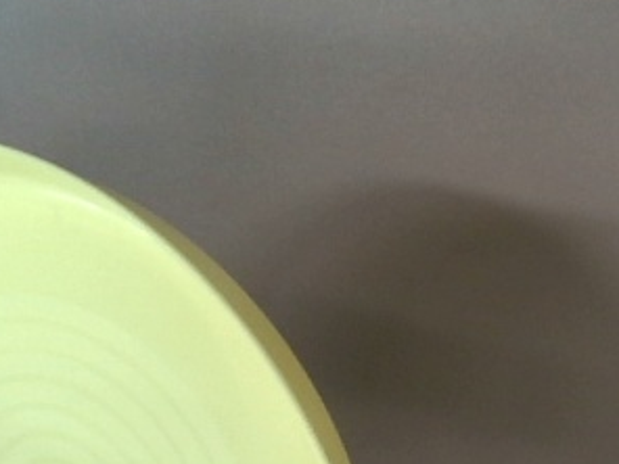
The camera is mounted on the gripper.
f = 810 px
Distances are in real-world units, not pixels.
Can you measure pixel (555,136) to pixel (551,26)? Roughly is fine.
3 centimetres
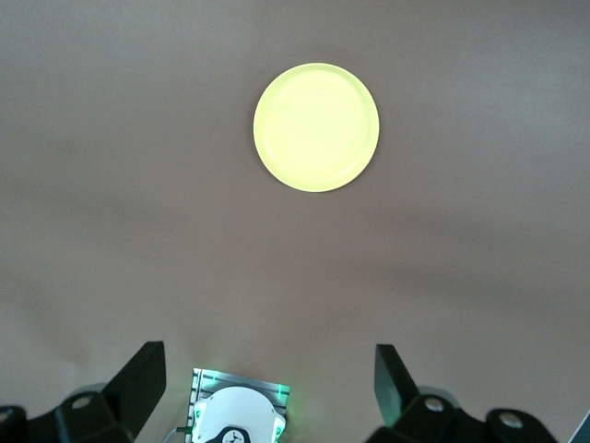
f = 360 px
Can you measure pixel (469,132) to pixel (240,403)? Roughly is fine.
62 centimetres
